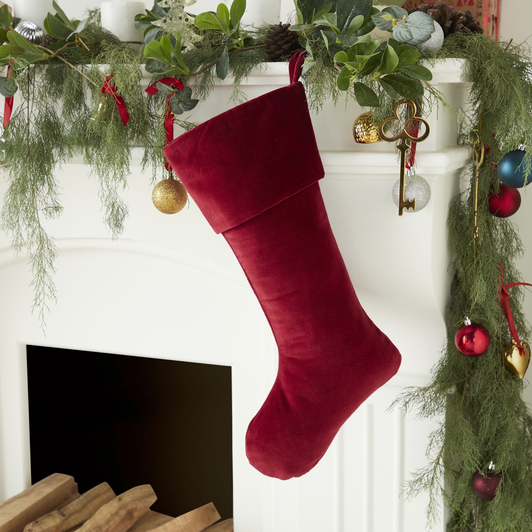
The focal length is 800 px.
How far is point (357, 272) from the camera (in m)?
1.146
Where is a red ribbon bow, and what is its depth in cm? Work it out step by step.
Position in the image: (167, 107)
Edge pixels: (166, 77), (169, 170)
Apparent span = √((169 - 166)² + (170 - 77)²) = 93 px
Physical span ≈ 12.4 cm
Depth = focal length · physical span / apparent span = 800 · 12.4 / 93 = 106.7 cm
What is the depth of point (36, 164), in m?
1.183
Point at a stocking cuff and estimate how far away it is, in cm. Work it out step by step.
Position in the image: (249, 155)
Edge pixels: (193, 198), (308, 110)
Apparent span = √((308 - 193)² + (198 - 110)²) = 145 px
Physical span ≈ 17.8 cm
Depth = focal length · physical span / apparent span = 800 · 17.8 / 145 = 98.2 cm
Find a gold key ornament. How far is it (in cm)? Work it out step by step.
Position in the image: (404, 147)
Edge pixels: (401, 215), (404, 98)
Apparent span = √((404 - 401)² + (215 - 98)²) = 117 px
Physical span ≈ 15.1 cm
Depth = focal length · physical span / apparent span = 800 · 15.1 / 117 = 103.2 cm
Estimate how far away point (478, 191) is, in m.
1.139
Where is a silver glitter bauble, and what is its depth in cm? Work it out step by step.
Position in the image: (413, 191)
Edge pixels: (404, 175), (425, 206)
Apparent span = √((425 - 404)² + (206 - 175)²) = 37 px
Physical span ≈ 4.8 cm
Depth = focal length · physical span / apparent span = 800 · 4.8 / 37 = 103.8 cm
